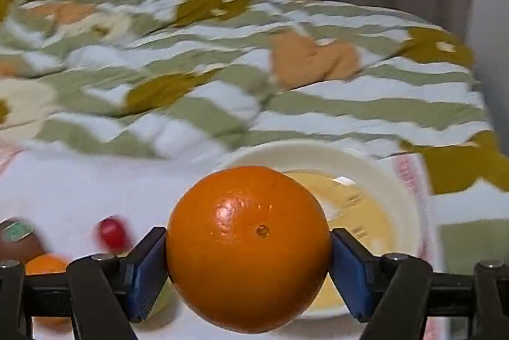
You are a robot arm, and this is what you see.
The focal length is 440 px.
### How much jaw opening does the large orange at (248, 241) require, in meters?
approx. 0.050 meters

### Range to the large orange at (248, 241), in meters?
approx. 0.116 meters

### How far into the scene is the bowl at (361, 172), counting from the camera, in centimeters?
approx. 41.7 centimeters

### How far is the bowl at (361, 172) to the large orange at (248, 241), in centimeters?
approx. 32.1 centimeters

